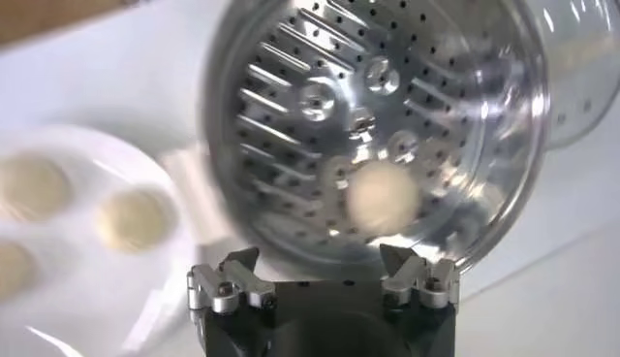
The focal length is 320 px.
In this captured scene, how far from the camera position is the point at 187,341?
0.474 m

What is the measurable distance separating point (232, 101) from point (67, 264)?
33.6 cm

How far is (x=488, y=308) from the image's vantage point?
522 mm

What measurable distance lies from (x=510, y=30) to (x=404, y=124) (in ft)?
0.396

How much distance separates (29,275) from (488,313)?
0.670 metres

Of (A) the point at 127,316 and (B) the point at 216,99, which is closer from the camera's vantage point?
(B) the point at 216,99

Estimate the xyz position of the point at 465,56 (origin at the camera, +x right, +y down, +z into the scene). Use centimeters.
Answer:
(16.2, -13.4, 33.4)

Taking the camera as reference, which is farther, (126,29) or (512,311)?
(512,311)

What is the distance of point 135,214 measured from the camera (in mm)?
424

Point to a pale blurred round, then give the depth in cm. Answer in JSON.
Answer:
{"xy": [380, 196], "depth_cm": 29.2}

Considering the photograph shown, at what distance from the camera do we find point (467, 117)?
34.7 cm

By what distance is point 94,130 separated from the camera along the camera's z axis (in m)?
0.410

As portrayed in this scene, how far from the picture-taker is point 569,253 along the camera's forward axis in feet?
1.868

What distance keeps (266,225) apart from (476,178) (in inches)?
9.03

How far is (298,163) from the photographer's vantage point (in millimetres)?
322

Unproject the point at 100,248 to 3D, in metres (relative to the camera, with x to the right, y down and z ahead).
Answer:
(-0.286, 0.087, 0.427)

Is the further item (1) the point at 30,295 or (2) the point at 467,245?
(1) the point at 30,295

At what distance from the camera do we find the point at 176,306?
439 mm
